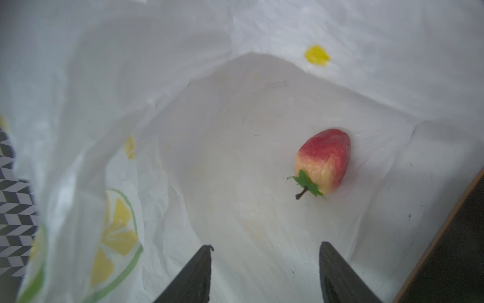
* **TCP correction for the red-and-yellow fake fruit (millimeters; use signs: + is right and down):** +75, -6
* **jaw tips to the red-and-yellow fake fruit forward along the gripper's axis (millimeters):** 83
